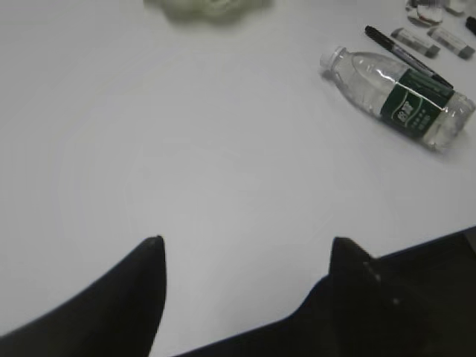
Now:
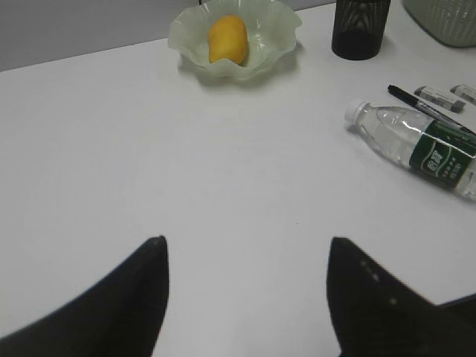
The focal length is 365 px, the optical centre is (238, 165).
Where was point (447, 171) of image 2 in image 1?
[416, 122]
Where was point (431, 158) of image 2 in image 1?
[401, 109]
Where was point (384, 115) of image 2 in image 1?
[360, 62]
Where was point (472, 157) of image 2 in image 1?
[442, 109]
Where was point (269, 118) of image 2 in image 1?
[242, 61]
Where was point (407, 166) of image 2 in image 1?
[378, 116]
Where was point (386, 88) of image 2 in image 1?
[363, 28]
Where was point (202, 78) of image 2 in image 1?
[169, 11]
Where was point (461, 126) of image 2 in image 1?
[434, 74]
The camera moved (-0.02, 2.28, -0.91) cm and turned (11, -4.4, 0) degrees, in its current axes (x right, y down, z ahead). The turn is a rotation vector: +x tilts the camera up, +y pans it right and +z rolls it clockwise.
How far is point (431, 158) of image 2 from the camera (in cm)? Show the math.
Same point in image 1: (401, 109)
Lens distortion: small
Without the rotation = (401, 109) rotated by (-11, 4.4, 0) degrees = (434, 179)
Disparity in y = 179 - 158 = 21 px
Pixels from centre = 179 - 165 = 14 px
Depth = (focal length · move down - pixels from centre · move ahead) / disparity = (365 · 2.28 - 14 · (-0.91)) / 21 = (832.2 - (-12.74)) / 21 = 844.94 / 21 = 40.2 cm
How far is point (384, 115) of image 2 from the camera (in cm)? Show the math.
Same point in image 1: (360, 62)
Lens distortion: small
Without the rotation = (360, 62) rotated by (-11, 4.4, 0) degrees = (387, 133)
Disparity in y = 133 - 115 = 18 px
Pixels from centre = 133 - 165 = -32 px
Depth = (focal length · move down - pixels from centre · move ahead) / disparity = (365 · 2.28 - (-32) · (-0.91)) / 18 = (832.2 - 29.12) / 18 = 803.08 / 18 = 44.6 cm
